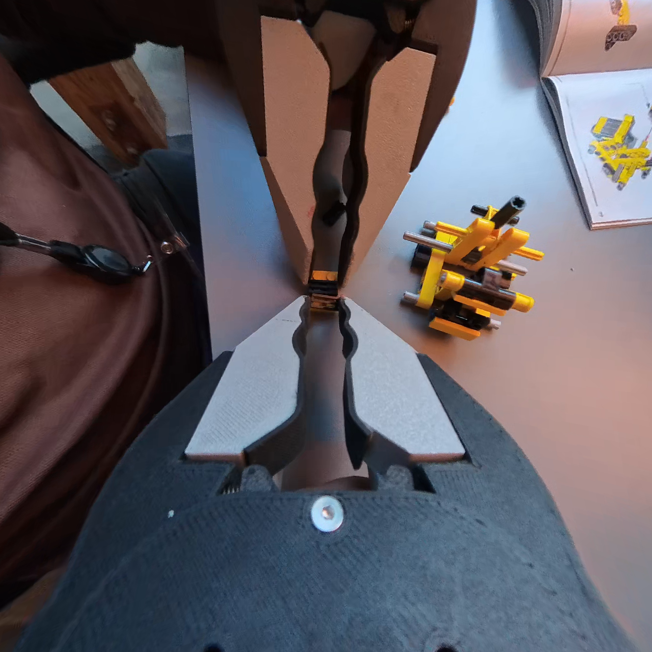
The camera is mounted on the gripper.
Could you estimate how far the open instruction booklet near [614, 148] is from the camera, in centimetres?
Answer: 18.5 cm
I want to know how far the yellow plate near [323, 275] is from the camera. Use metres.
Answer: 0.158 m
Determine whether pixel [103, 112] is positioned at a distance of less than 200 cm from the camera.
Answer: yes
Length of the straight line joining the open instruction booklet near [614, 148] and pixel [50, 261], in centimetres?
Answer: 38.2 cm
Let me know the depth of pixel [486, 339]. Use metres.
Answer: 0.159 m
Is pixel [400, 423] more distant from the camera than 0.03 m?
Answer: yes
